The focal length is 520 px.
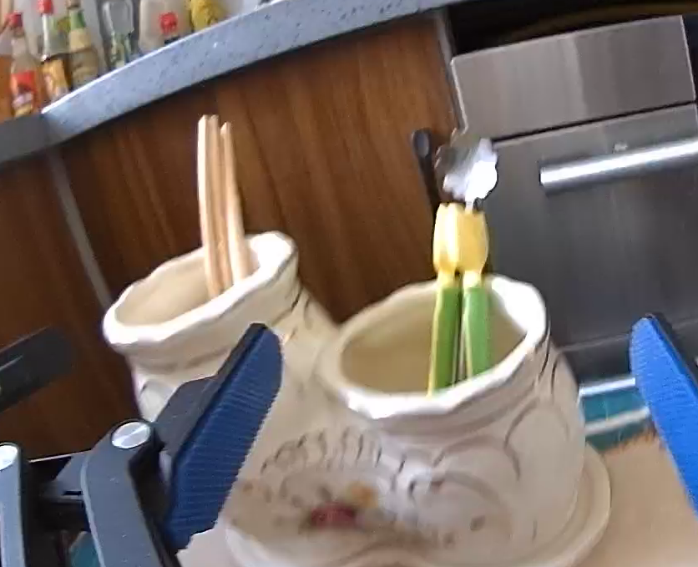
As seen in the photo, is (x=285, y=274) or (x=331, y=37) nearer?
(x=285, y=274)

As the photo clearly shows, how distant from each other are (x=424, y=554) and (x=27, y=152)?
0.542m

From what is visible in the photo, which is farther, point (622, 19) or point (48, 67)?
point (48, 67)

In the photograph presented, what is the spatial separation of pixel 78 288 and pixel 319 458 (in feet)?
1.697

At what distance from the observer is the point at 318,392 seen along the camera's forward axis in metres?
0.180

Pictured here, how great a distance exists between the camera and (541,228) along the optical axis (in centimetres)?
42.0

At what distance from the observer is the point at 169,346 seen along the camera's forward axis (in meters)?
0.164

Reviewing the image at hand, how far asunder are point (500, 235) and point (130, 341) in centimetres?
34.3

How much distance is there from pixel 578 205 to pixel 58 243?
1.868ft

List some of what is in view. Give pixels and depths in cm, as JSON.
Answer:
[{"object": "white two-pot holder", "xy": [427, 440], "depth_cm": 15.2}]

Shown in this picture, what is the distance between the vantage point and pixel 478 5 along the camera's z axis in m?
0.388

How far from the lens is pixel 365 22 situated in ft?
1.183

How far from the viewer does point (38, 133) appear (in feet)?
1.627

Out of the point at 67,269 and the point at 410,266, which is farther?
the point at 67,269

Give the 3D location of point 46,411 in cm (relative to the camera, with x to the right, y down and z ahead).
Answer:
(-34.5, 15.5, 49.6)

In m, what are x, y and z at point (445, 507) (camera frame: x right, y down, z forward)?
(0.028, 0.074, 0.155)

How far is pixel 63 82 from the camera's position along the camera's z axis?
74.3cm

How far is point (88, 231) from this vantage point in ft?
1.903
